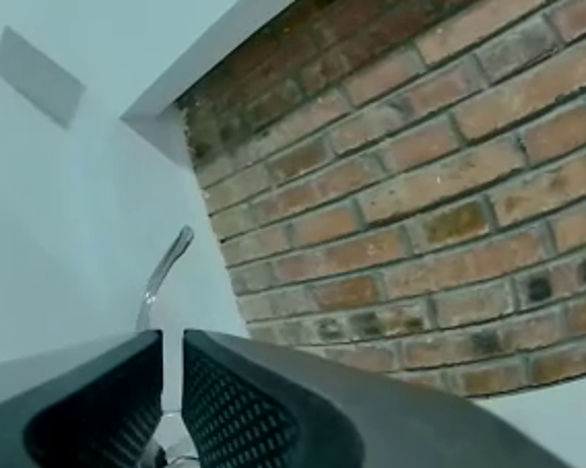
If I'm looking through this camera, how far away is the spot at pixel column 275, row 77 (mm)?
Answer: Estimated at 533 millimeters.
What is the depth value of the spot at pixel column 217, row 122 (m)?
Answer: Roughly 0.608 meters from the viewpoint.
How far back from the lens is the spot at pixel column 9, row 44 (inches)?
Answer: 14.5 inches.
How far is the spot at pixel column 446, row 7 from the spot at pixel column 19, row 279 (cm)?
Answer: Around 80.1 centimeters.
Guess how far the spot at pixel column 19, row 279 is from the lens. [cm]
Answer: That's 38.7 centimeters.
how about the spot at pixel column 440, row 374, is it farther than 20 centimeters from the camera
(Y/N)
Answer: Y
